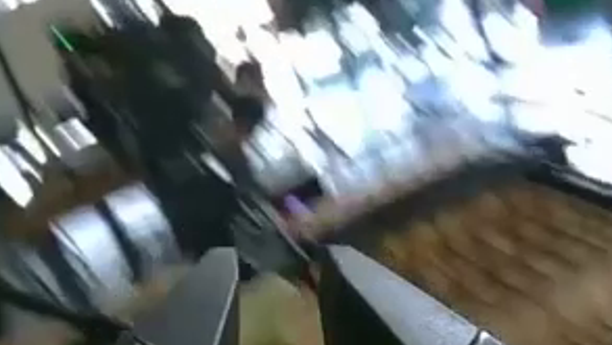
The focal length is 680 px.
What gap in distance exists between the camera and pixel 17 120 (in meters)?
2.600

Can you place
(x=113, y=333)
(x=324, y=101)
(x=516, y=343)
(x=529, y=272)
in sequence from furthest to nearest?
(x=324, y=101) → (x=113, y=333) → (x=529, y=272) → (x=516, y=343)

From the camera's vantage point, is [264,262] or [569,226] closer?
[569,226]

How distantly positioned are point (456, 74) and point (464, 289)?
3322 millimetres

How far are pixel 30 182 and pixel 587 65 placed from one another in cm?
284.9

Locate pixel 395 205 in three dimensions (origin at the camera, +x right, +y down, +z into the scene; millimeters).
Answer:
(107, 41, 844)

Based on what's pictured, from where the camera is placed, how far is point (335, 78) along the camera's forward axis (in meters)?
3.784

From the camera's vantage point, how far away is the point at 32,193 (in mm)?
2105

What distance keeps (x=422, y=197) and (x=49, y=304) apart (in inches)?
18.21

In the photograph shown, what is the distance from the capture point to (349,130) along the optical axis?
12.229 ft

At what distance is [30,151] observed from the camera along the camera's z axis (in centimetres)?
243.2

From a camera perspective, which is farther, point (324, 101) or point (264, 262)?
point (324, 101)

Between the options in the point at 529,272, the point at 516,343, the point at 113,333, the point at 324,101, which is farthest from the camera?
the point at 324,101

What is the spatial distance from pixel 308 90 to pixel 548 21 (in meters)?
1.389

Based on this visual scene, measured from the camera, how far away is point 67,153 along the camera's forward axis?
87.92 inches

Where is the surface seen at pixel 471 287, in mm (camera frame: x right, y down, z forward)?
(152, 107, 654)

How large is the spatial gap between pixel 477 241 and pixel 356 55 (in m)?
3.298

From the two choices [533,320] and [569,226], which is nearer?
[533,320]

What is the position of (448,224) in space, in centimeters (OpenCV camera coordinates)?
(15.9, 5.9, 79.3)

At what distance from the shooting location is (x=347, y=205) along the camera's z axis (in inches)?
33.56

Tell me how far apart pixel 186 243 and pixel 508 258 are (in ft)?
1.128

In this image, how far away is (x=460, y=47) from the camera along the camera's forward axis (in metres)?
3.897

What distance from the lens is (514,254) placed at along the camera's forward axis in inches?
26.75
